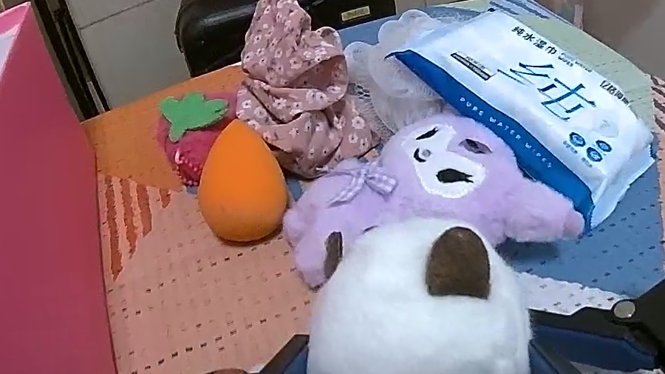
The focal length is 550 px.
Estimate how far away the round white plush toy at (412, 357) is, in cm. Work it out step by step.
Real size ~ 5.5 cm
Edge pixels: (309, 353), (528, 362)
Apparent size = sqrt((528 - 309)**2 + (362 - 353)**2) = 219 px
Depth = focal length * real size / apparent size = 550 * 5.5 / 219 = 13.8 cm
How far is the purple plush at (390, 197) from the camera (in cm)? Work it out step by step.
Real size ~ 10.2 cm
Edge pixels: (283, 218), (521, 172)
Apparent size = sqrt((521 - 283)**2 + (218 - 172)**2) = 242 px
Depth = focal length * real size / apparent size = 550 * 10.2 / 242 = 23.2 cm
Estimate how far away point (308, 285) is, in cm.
22.9
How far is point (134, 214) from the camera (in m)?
0.265
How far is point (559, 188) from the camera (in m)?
0.238
